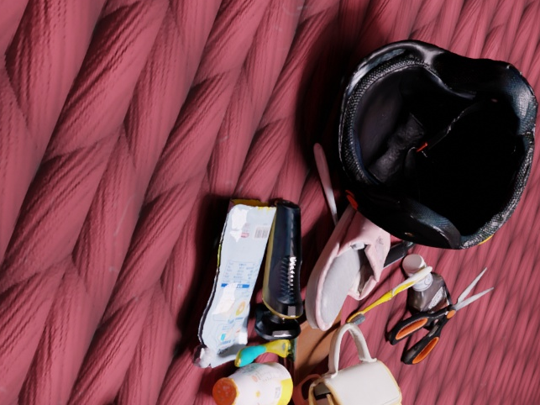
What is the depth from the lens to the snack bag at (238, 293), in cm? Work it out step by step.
Opposite edges: (253, 200), (216, 366)
Actual span across the line of sight ≈ 18.9 cm
Span in the image = sqrt((253 - 216)^2 + (366 - 200)^2) = 170 px
Focal length ≈ 770 px
Distance from the camera = focal length * actual span / span in the image = 770 * 18.9 / 170 = 85.6 cm
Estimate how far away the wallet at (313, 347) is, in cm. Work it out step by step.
Opposite edges: (340, 311), (294, 383)
Actual span across the line of sight ≈ 11.5 cm
Span in the image = sqrt((340 - 294)^2 + (383 - 311)^2) = 85 px
Distance from the camera = focal length * actual span / span in the image = 770 * 11.5 / 85 = 104.2 cm
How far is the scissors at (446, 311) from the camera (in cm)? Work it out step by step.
Opposite edges: (486, 270), (401, 356)
Actual span across the line of sight ≈ 21.0 cm
Span in the image = sqrt((486 - 401)^2 + (356 - 270)^2) = 121 px
Distance from the camera = focal length * actual span / span in the image = 770 * 21.0 / 121 = 133.6 cm
